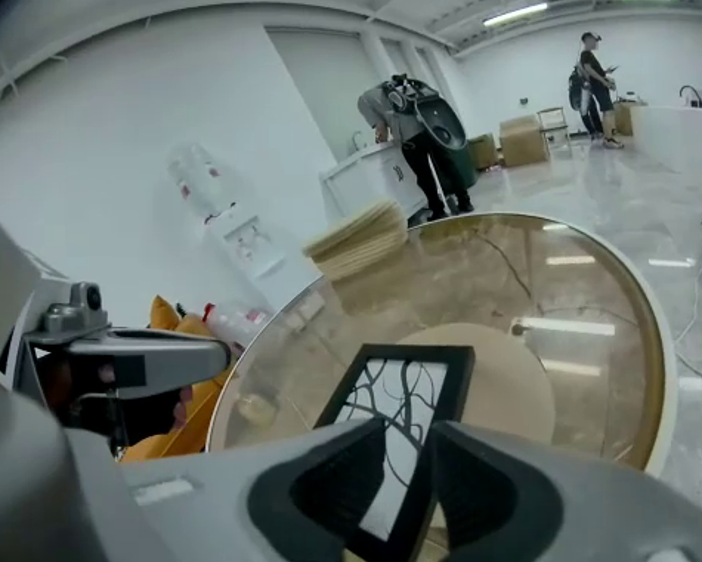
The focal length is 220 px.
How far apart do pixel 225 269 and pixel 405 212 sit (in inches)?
56.59

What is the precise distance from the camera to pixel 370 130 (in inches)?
96.77

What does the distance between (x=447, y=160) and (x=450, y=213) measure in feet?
1.656

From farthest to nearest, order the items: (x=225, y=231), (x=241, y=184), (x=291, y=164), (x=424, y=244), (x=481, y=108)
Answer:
1. (x=481, y=108)
2. (x=291, y=164)
3. (x=241, y=184)
4. (x=225, y=231)
5. (x=424, y=244)

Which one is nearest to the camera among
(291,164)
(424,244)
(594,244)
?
(594,244)

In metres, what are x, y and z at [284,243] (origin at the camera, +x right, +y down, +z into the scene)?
(-0.512, -0.290, 1.753)

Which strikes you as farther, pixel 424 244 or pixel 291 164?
pixel 291 164

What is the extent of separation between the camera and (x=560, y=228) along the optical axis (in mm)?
229

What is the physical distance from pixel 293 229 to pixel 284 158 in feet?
1.905

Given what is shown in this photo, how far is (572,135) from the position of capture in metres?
2.937

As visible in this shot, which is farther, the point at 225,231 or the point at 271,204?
the point at 271,204

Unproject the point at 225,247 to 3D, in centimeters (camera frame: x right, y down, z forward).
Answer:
(-72.1, -19.7, 126.7)

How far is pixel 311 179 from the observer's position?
1883 millimetres

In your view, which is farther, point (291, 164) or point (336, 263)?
point (291, 164)

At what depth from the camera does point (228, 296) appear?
1382 millimetres

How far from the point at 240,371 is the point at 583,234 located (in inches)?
23.50

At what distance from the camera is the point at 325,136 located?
2108 millimetres

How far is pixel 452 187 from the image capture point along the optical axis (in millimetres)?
1687

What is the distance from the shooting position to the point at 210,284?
1.361 meters

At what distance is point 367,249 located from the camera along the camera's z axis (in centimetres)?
42.3

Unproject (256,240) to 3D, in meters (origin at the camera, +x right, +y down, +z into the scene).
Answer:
(-0.578, -0.250, 1.377)

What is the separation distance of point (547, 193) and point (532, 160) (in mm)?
1611

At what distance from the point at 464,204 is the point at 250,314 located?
183.3 centimetres
